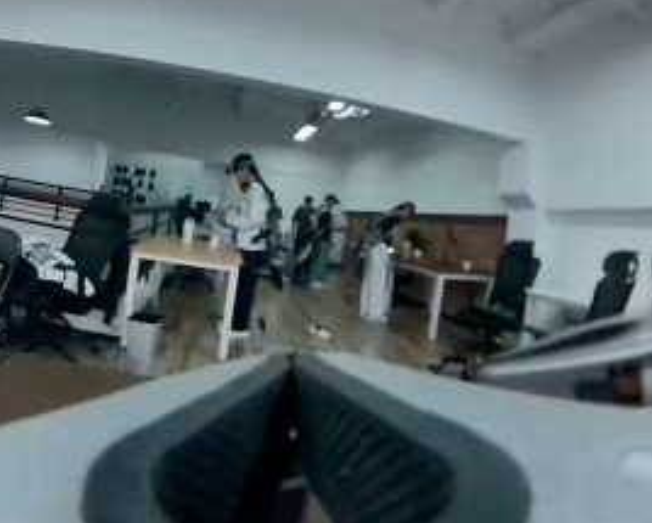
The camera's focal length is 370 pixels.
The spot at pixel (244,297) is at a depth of 312 cm.
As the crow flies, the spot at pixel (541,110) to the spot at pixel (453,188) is 163 cm.
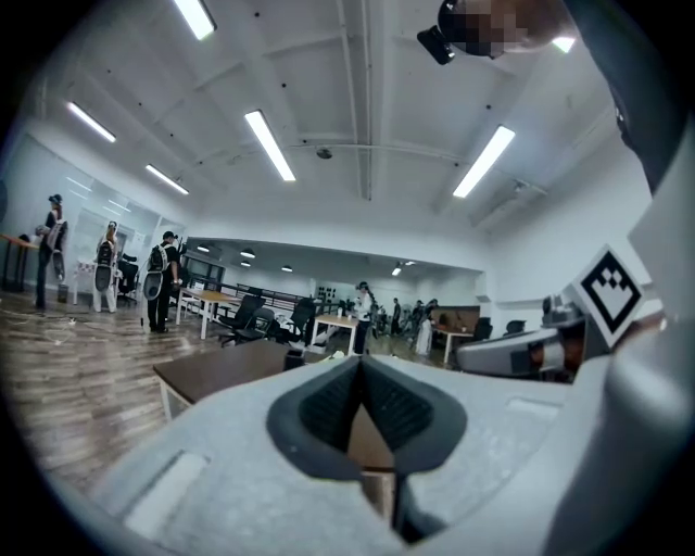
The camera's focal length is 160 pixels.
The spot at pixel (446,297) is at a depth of 481 cm.
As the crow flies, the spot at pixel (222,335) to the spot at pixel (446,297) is 592 cm.
